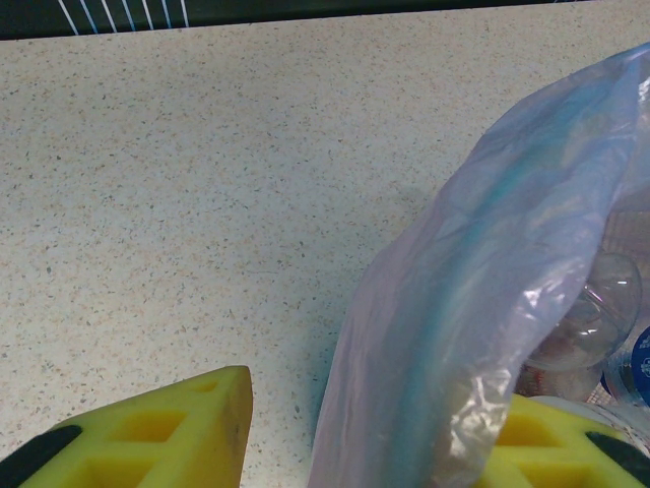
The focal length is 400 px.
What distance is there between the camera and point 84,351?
306 millimetres

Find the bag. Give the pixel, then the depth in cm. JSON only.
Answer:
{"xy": [477, 305], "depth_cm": 6.3}

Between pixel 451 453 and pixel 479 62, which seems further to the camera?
pixel 479 62

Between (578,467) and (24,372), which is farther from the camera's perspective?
(24,372)

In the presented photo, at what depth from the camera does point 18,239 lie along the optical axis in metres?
0.32

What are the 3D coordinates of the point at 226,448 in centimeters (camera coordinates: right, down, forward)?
(-1.8, 3.8, 7.3)

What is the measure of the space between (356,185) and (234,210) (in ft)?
0.40

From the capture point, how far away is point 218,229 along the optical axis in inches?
13.98

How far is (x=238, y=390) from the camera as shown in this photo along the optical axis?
0.08 meters

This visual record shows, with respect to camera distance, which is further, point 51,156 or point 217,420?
point 51,156

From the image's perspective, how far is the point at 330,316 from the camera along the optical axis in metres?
0.34

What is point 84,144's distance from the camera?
1.183 feet

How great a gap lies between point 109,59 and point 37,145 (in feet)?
0.37

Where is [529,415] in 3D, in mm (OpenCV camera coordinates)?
(35, 30, 67)

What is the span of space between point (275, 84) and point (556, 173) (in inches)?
15.35

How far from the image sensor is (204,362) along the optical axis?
1.040 ft

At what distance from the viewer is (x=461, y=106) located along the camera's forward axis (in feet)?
1.48

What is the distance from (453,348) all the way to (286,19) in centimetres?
48.3
